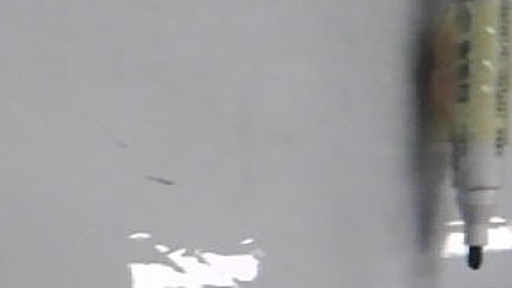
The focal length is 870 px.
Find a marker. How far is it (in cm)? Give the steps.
Location: (484, 11)
Edge pixels: (458, 55), (511, 56)
Apparent span = √((511 − 458)² + (56 − 55)²) = 53 px
Physical span ≈ 1.7 cm
Depth = focal length × physical span ÷ apparent span = 870 × 1.7 ÷ 53 = 27.9 cm
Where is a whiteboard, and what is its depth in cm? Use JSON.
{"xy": [11, 96], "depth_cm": 24.0}
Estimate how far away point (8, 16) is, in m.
0.24
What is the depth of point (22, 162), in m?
0.24
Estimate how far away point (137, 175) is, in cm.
25.4
